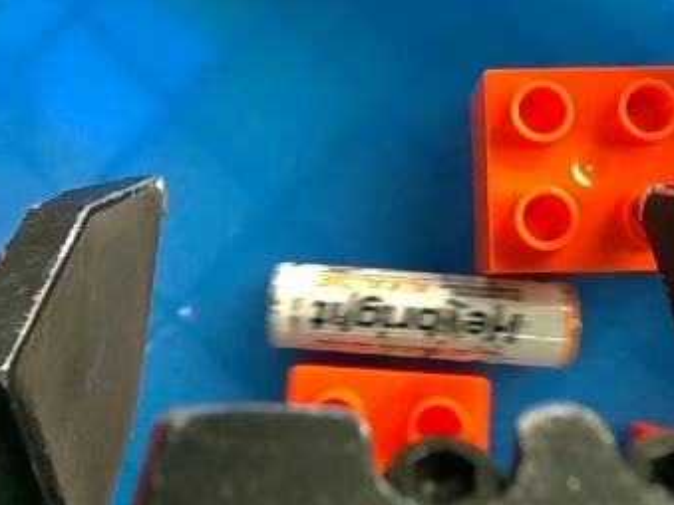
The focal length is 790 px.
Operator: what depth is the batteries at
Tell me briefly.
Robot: Roughly 5 inches.
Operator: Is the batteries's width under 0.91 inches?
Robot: Yes
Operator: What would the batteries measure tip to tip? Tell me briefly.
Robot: 2 inches end to end.
